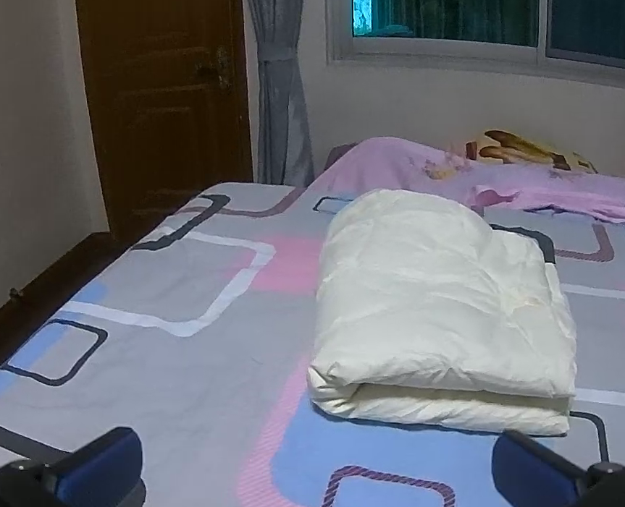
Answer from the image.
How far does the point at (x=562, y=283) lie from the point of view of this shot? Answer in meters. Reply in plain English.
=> From the lens, the point at (x=562, y=283) is about 0.719 meters away.
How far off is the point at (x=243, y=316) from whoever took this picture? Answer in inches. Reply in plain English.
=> The point at (x=243, y=316) is at a depth of 25.3 inches.
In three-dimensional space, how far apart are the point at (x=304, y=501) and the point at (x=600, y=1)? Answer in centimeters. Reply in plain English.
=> A straight line from the point at (x=304, y=501) to the point at (x=600, y=1) would be 224.3 centimeters long.
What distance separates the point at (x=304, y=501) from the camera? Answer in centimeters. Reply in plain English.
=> The depth of the point at (x=304, y=501) is 40.3 centimeters.
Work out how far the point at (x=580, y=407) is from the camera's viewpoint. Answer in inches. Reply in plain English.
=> The point at (x=580, y=407) has a depth from the camera of 19.3 inches.
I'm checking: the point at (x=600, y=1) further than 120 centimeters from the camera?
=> yes
